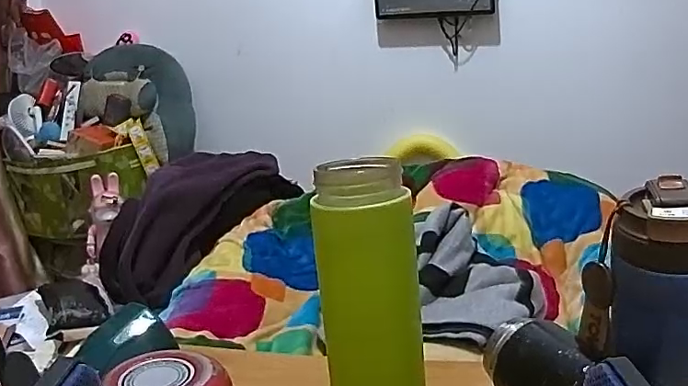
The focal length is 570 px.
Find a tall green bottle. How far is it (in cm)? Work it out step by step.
Location: (360, 202)
Edges: (321, 303), (418, 296)
Size in the image = sqrt((418 - 321)^2 + (303 - 296)^2) = 97 px
Actual size: about 5.9 cm
Distance from the camera = focal length * actual size / size in the image = 570 * 5.9 / 97 = 34.7 cm
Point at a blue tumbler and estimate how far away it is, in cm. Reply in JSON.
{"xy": [671, 255], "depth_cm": 28.0}
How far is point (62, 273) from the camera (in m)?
2.028
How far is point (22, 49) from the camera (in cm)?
204.6
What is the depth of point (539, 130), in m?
1.885
